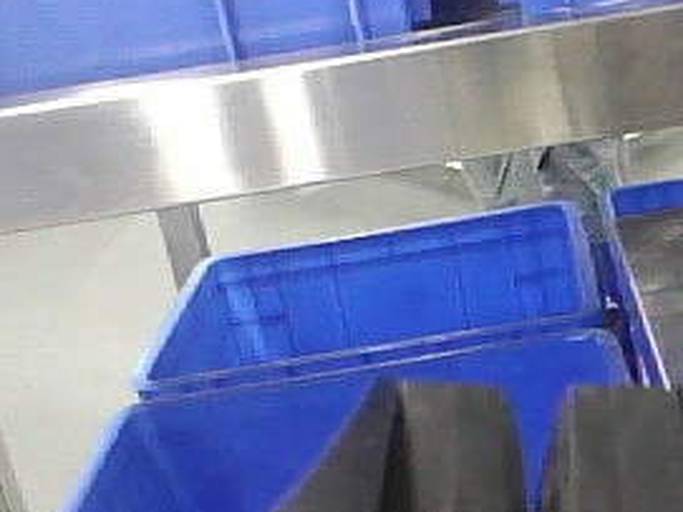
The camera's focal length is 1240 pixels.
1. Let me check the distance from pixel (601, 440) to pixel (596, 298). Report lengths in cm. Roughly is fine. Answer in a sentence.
Taking depth into account, pixel (601, 440) and pixel (596, 298) are 108 centimetres apart.
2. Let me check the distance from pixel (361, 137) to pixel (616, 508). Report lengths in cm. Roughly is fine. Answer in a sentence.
Taking depth into account, pixel (361, 137) and pixel (616, 508) are 51 centimetres apart.
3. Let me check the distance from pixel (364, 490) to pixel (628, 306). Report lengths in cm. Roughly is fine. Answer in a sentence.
Taking depth into account, pixel (364, 490) and pixel (628, 306) are 50 centimetres apart.
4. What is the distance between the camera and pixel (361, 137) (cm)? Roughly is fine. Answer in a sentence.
Pixel (361, 137) sits 61 centimetres from the camera.
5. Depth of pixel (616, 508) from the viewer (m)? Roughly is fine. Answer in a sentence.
Along the camera's viewing axis, pixel (616, 508) is 0.10 metres out.
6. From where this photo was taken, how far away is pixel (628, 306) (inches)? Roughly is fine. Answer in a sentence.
The camera sees pixel (628, 306) at a depth of 23 inches.
